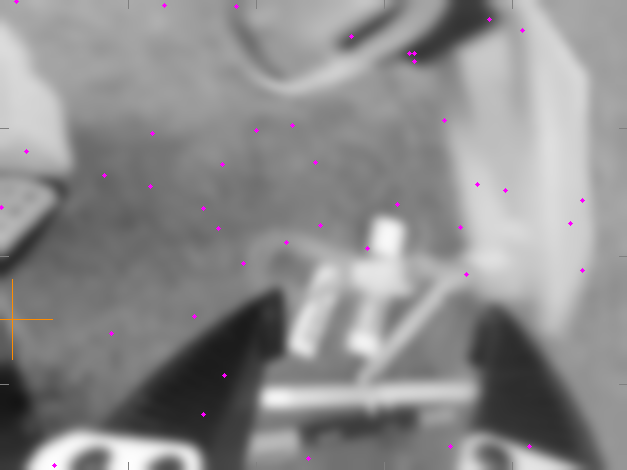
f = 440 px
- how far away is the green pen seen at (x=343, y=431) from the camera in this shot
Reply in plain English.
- 10.4 inches from the camera.
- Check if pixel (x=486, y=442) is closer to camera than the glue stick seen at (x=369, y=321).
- Yes.
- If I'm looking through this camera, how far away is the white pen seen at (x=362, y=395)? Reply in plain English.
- Roughly 10.6 inches from the viewpoint.
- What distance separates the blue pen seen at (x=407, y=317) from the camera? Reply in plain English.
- That's 10.9 inches.
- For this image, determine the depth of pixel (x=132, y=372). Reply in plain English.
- That's 9.4 inches.
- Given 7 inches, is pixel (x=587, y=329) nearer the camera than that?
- No.
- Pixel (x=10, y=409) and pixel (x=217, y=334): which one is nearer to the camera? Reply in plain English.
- Pixel (x=217, y=334) is nearer the lens.
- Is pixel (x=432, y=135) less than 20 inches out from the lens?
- Yes.
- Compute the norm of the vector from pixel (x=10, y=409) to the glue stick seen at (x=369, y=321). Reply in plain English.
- Close to 7.4 inches.
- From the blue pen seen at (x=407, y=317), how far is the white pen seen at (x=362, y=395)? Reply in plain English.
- It comes to 2.1 inches.
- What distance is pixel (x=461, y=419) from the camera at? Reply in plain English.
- Roughly 11.2 inches from the viewpoint.
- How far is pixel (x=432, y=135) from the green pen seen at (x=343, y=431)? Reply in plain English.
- It comes to 7.6 inches.
